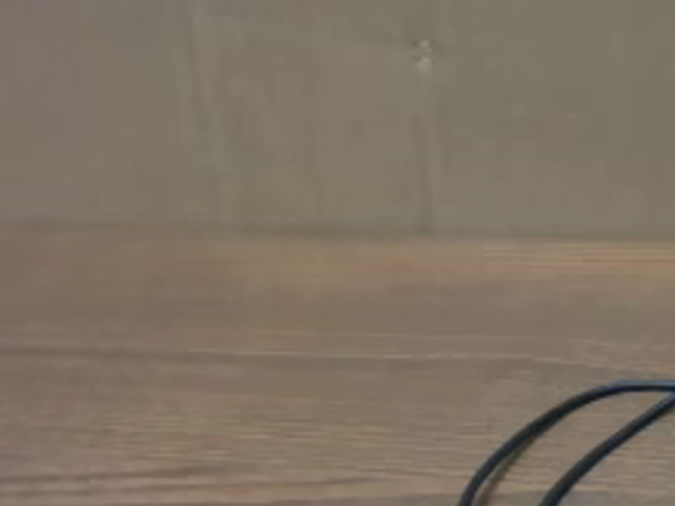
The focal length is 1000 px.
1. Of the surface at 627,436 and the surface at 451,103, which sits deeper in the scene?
surface at 451,103
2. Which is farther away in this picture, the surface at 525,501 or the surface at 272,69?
surface at 272,69
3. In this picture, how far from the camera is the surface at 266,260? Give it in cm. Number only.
65.2
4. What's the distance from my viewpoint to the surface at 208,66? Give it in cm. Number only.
67.1
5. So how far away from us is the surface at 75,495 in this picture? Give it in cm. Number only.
45.4
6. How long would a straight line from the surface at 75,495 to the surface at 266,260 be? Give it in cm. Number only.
23.0
